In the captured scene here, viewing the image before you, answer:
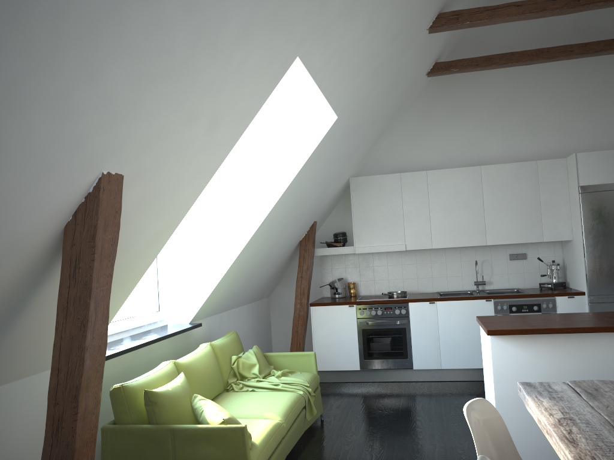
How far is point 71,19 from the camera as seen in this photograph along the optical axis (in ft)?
4.98

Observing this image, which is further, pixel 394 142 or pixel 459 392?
pixel 394 142

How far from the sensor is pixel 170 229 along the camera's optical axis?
9.86ft

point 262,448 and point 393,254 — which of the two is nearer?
point 262,448

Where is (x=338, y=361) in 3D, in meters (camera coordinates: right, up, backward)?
(0.36, -1.49, -6.02)

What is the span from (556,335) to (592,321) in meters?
0.32

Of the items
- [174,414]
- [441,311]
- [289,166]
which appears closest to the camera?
[174,414]

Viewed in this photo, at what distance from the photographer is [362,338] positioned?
597 centimetres

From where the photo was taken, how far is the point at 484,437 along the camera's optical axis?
226 cm

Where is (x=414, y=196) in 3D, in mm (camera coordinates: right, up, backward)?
(1249, 386, -6172)

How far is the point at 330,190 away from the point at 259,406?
2822mm

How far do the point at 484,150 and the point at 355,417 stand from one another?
11.8 ft

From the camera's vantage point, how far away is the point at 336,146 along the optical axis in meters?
4.89

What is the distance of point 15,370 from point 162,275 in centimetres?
203

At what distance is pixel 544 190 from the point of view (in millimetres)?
5874

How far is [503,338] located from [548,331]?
281mm

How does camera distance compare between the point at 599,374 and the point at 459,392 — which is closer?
the point at 599,374

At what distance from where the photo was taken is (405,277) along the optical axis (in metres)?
6.62

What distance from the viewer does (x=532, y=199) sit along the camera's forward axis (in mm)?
5900

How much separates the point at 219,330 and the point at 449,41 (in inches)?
163

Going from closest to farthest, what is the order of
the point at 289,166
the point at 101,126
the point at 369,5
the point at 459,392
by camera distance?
the point at 101,126 → the point at 369,5 → the point at 289,166 → the point at 459,392

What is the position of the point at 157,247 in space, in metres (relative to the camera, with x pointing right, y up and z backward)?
(-0.85, -0.10, -3.02)

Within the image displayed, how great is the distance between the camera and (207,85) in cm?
236
